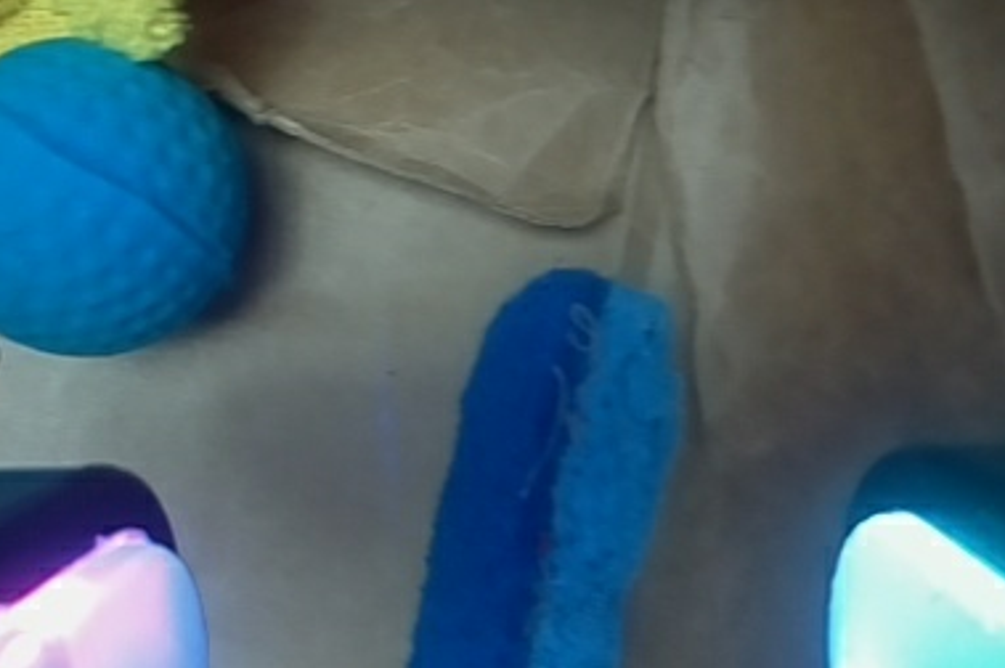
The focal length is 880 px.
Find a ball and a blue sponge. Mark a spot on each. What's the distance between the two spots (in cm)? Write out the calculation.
Ball: pixel (78, 192), depth ≈ 9.6 cm
Blue sponge: pixel (571, 404), depth ≈ 11.4 cm
Offset in the image plane ≈ 6.2 cm
Depth offset = 11.4 - 9.6 = 1.8 cm
Straight-line distance = sqrt(offset in the image plane^2 + depth offset^2) = sqrt(6.2^2 + 1.8^2) = 6.5 cm
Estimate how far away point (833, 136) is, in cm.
11.4
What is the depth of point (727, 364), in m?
0.134
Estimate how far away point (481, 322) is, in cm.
13.7
